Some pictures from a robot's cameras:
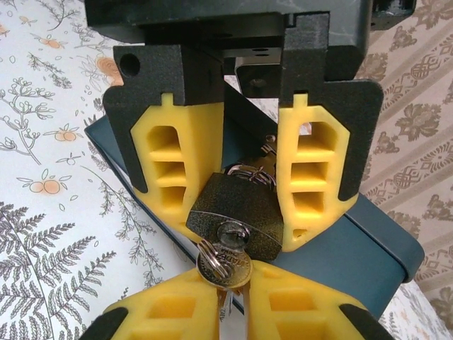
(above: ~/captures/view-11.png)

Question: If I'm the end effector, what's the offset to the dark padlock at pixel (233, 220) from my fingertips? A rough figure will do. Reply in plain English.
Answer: 0 cm right, 2 cm up and 0 cm forward in the gripper frame.

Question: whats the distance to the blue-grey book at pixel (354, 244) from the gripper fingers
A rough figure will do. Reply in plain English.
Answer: About 6 cm.

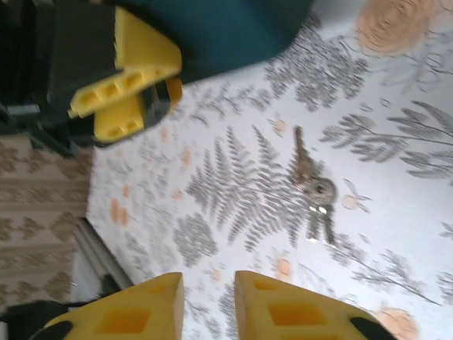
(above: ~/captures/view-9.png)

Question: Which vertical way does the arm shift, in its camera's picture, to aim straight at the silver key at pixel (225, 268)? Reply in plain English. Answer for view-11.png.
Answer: Head up to aim at the silver key at pixel (225, 268).

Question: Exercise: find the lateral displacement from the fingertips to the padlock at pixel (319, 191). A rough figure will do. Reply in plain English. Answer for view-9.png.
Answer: Maybe 7 cm right.

